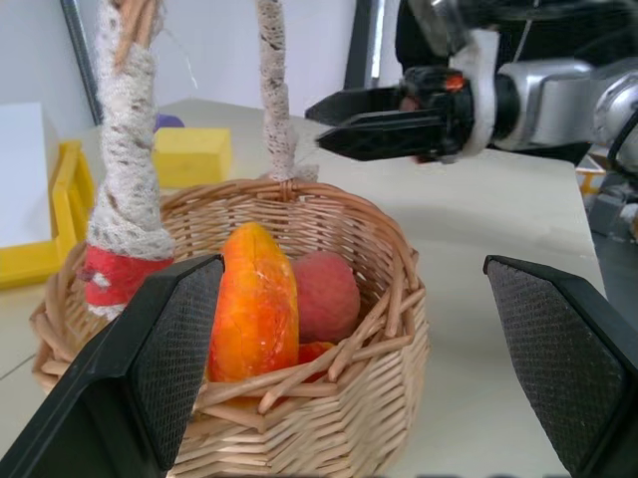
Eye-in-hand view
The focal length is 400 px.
Ranking the spot at (x=64, y=23) and the spot at (x=144, y=290) by depth, the farther comes out as the spot at (x=64, y=23).
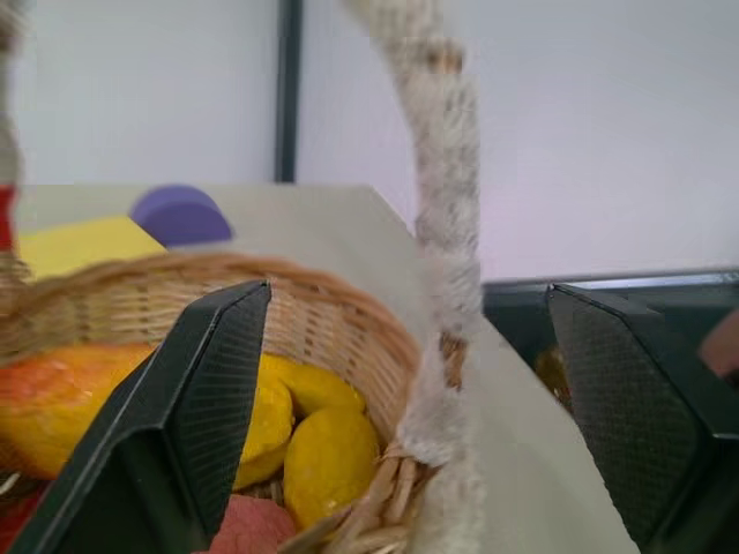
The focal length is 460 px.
Ranking the spot at (x=364, y=399) and the spot at (x=610, y=401) by depth, the farther comes out as the spot at (x=364, y=399).
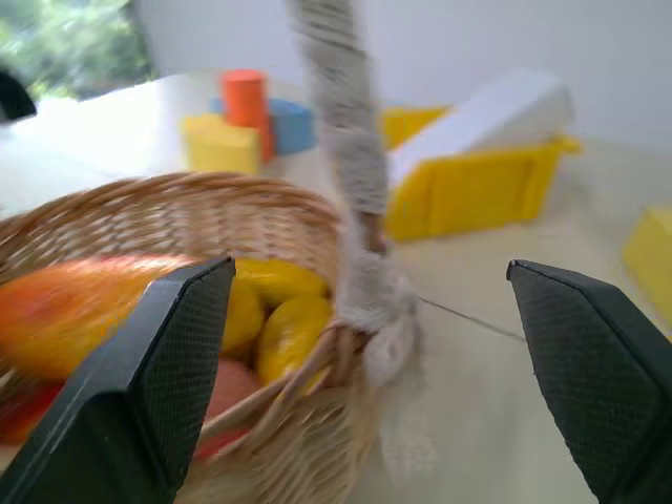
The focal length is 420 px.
Ranking the spot at (x=589, y=373) and the spot at (x=277, y=427) by depth, the farther comes out as the spot at (x=277, y=427).
